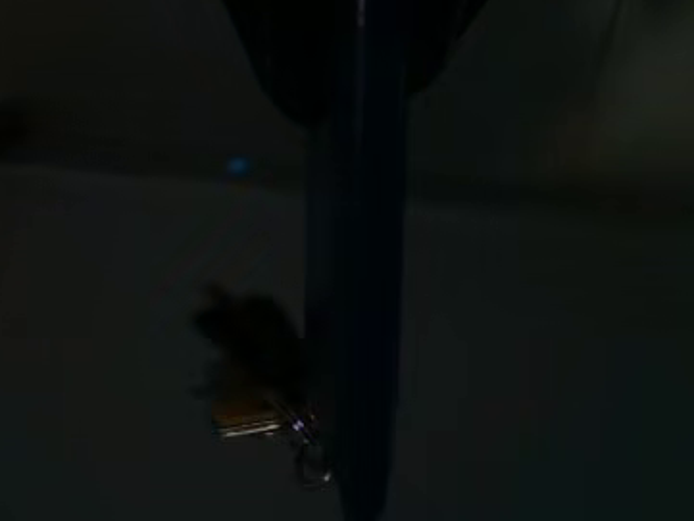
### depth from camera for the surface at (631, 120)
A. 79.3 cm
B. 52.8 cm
A.

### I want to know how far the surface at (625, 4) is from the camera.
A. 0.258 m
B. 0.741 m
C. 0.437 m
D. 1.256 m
B.

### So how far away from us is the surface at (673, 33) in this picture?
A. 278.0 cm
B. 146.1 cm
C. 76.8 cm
C.

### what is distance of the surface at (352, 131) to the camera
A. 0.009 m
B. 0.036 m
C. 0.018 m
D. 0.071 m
D.

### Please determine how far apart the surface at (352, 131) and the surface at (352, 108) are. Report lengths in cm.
0.2 cm

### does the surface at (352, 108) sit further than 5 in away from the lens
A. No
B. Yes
A.

